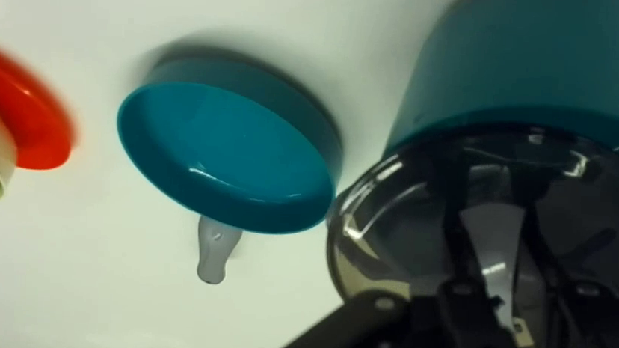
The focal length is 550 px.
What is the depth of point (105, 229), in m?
0.417
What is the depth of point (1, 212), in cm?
43.1
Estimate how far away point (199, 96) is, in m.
0.278
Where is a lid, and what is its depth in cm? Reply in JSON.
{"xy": [509, 196], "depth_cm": 16.5}
